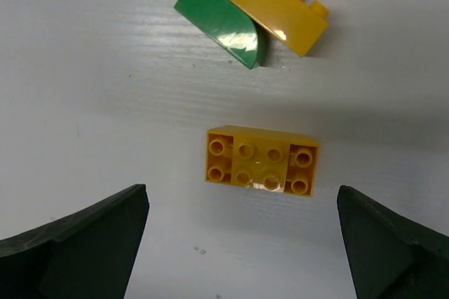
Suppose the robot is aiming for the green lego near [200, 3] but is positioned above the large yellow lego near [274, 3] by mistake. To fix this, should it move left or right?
Left.
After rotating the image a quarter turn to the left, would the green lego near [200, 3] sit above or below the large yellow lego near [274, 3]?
Below.
